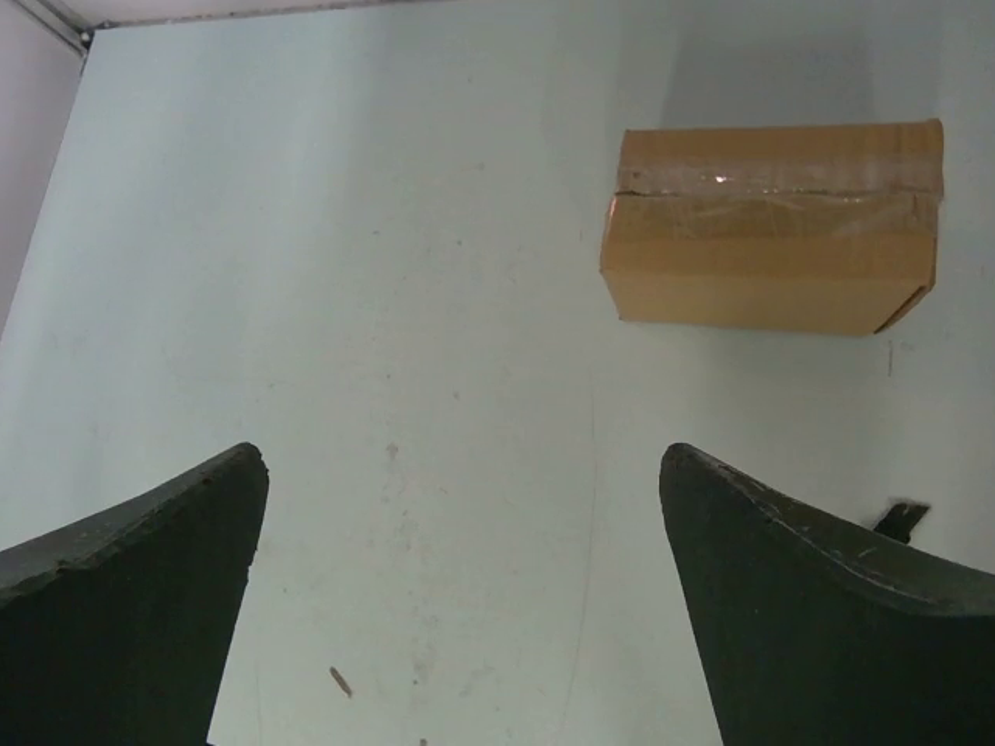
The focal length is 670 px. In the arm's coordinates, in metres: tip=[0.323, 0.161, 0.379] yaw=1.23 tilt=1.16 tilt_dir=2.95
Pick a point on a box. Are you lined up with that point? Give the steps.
Box: pixel (770, 233)
Where the gripper would land, going straight down: (634, 516)
Offset right in the image ≈ 0.099 m
Offset up in the image ≈ 0.152 m
Image right, in the arm's axes = (cos(yaw), sin(yaw)) = (cos(1.23), sin(1.23)) = (0.334, 0.942)
Image up, in the arm's axes = (-sin(yaw), cos(yaw)) = (-0.942, 0.334)
Move = offset right · image right + offset up · image up = 0.099 · (0.334, 0.942) + 0.152 · (-0.942, 0.334) = (-0.110, 0.144) m
Target = tip + move = (0.323, 0.161) + (-0.110, 0.144) = (0.213, 0.305) m
Distance to move = √((-0.110)² + 0.144²) = 0.181 m
Lined up (within 0.02 m)? 0.181 ≥ 0.02, so no
